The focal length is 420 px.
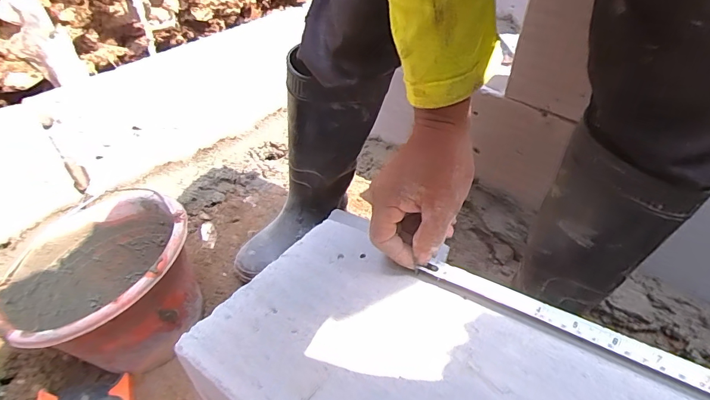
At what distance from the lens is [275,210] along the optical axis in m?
0.91

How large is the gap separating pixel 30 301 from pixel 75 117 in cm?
32.8

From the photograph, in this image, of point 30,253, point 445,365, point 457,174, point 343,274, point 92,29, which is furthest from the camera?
point 92,29

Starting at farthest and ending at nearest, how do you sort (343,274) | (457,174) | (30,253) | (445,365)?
(30,253) > (343,274) > (457,174) > (445,365)

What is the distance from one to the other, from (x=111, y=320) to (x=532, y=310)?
1.417 feet

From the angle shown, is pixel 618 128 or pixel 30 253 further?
pixel 30 253

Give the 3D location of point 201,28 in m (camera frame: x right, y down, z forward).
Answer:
(-0.348, -0.386, 0.946)

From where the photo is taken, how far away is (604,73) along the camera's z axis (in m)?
0.37

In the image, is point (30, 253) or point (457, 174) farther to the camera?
point (30, 253)

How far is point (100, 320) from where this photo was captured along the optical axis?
0.45m

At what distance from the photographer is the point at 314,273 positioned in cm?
39.2

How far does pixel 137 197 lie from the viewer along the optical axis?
63.0 centimetres

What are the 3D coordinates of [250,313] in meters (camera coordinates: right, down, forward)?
(-0.090, 0.097, 0.358)

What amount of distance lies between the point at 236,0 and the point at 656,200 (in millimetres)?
913

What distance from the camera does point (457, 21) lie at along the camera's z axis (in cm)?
30.4

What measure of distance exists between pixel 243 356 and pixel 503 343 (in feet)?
0.64

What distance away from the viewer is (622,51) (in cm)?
35.0

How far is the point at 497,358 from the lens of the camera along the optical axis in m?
0.30

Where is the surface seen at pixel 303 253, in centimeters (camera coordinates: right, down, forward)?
(-5.1, 5.3, 41.6)

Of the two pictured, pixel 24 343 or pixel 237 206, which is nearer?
pixel 24 343

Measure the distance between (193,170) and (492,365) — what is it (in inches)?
29.80

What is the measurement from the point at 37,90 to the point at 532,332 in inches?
34.29

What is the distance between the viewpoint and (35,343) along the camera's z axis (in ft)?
1.47
